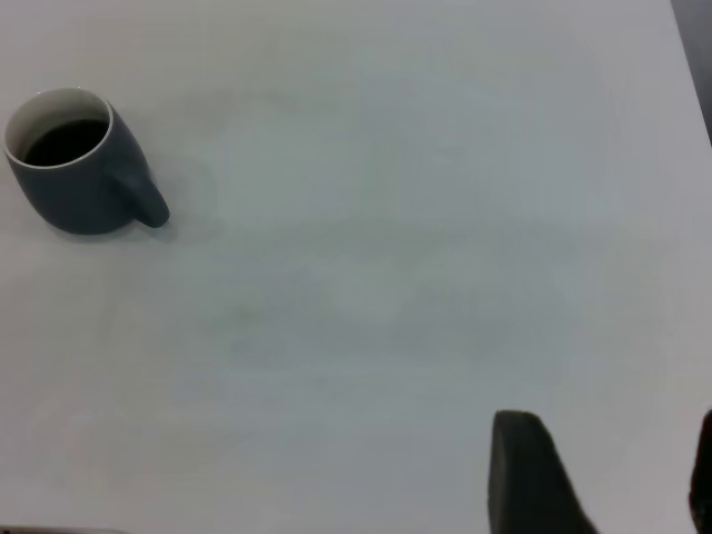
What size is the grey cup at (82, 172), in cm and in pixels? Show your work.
Actual span ≈ 11.5 cm
Edge pixels: (42, 92), (111, 230)
Apparent span = √((111 − 42)² + (230 − 92)²) = 154 px
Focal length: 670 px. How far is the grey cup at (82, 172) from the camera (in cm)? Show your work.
Depth = focal length × actual span / apparent span = 670 × 11.5 / 154 = 50.0 cm
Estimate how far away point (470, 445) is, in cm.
47.6
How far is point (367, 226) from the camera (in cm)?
56.3
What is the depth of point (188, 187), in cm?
57.9
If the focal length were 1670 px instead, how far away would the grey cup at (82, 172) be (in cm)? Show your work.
Depth = focal length × actual span / apparent span = 1670 × 11.5 / 154 = 124.7 cm
